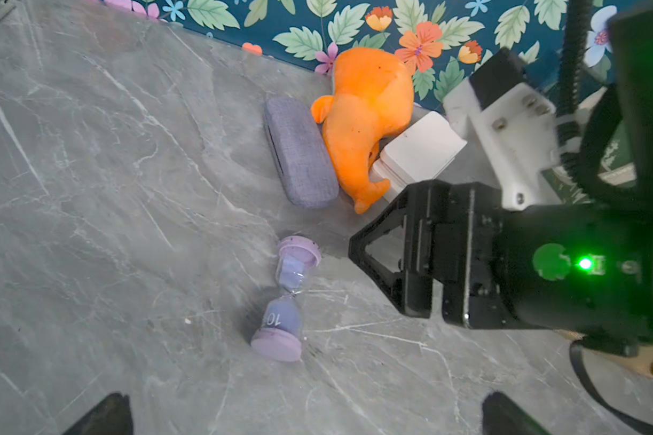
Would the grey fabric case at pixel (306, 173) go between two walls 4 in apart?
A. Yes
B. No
A.
